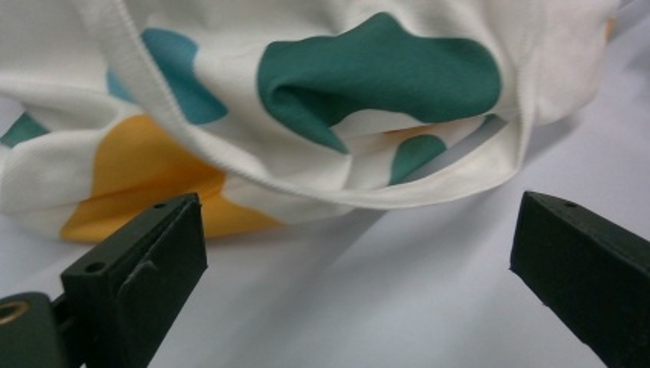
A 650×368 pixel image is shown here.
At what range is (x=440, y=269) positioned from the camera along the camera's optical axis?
6.72 inches

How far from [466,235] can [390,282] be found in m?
0.055

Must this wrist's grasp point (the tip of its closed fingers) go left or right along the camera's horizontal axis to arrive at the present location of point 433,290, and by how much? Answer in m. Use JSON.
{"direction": "right", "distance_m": 0.044}

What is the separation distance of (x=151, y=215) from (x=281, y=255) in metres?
0.094

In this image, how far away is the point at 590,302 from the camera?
68 mm

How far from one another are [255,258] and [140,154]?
0.069 m

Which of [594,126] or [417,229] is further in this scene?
[594,126]

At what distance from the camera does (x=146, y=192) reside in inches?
5.95

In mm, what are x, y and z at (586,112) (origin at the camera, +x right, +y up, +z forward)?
(207, 57, 261)

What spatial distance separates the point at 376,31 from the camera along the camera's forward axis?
139 mm

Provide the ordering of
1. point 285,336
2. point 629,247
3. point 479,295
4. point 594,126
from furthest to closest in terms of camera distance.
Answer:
point 594,126, point 479,295, point 285,336, point 629,247

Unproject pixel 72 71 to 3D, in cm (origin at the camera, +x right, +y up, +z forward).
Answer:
(-12.0, 5.4, 15.6)

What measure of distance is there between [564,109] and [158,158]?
23.9 cm

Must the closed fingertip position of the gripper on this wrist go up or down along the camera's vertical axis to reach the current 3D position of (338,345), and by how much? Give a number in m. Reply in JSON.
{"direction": "down", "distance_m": 0.063}

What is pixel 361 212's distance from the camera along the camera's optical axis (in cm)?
18.4

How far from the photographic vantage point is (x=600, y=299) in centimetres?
6.6

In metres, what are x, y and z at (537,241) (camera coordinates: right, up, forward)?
(0.052, -0.014, 0.082)

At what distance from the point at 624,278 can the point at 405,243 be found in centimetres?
11.7

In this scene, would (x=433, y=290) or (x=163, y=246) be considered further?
(x=433, y=290)

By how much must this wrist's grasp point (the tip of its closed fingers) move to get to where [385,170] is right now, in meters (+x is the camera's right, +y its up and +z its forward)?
(0.022, 0.014, 0.059)

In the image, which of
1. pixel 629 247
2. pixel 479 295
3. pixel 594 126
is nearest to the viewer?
pixel 629 247

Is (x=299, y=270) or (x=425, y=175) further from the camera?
(x=425, y=175)

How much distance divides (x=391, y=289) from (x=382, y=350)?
2.8 cm

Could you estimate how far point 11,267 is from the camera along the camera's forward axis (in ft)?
0.486

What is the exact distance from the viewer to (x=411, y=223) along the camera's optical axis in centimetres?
18.4

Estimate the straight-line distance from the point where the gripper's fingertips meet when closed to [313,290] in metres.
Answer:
0.062

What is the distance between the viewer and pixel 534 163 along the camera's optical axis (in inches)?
8.77
